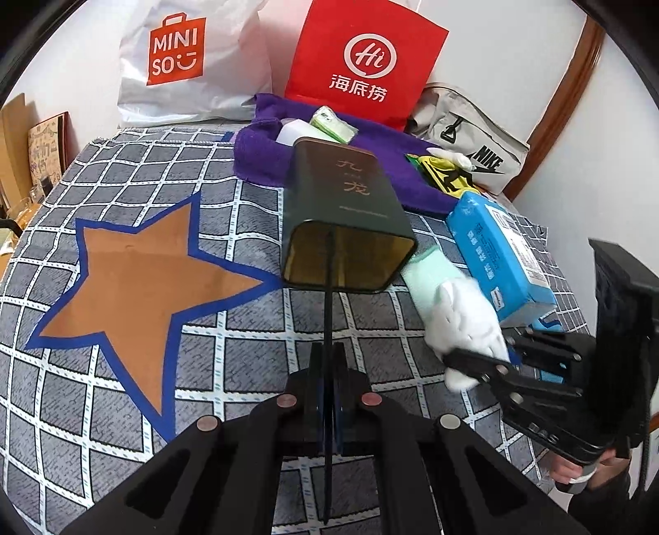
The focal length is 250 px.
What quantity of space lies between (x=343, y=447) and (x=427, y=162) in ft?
1.295

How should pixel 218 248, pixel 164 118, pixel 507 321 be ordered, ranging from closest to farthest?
pixel 218 248 → pixel 507 321 → pixel 164 118

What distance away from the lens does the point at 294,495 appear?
9.9 cm

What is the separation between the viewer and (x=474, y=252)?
0.817ft

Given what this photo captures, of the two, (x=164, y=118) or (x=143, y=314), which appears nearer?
(x=143, y=314)

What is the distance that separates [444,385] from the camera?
0.164 m

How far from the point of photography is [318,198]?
142 millimetres

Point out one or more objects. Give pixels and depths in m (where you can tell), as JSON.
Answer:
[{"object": "glove", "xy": [461, 317], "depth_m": 0.161}, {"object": "tin", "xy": [346, 213], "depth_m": 0.140}, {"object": "white Miniso bag", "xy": [181, 57]}, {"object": "grey Nike bag", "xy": [470, 136], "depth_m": 0.386}, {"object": "thin black strap", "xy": [328, 296]}, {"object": "purple towel", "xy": [262, 161], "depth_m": 0.212}]

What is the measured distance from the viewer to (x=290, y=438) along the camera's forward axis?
2.66 inches

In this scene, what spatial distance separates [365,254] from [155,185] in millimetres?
214

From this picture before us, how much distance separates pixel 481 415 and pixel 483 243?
17.6cm

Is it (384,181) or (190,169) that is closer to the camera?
(384,181)

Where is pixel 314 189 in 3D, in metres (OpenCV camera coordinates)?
(-0.007, -0.059, 0.147)

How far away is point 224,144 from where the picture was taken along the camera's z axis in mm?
262

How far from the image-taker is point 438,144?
409 mm

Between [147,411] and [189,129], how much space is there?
1.108 ft

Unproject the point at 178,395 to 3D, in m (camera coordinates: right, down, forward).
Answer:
(-0.080, 0.059, 0.112)

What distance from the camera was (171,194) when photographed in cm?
19.5
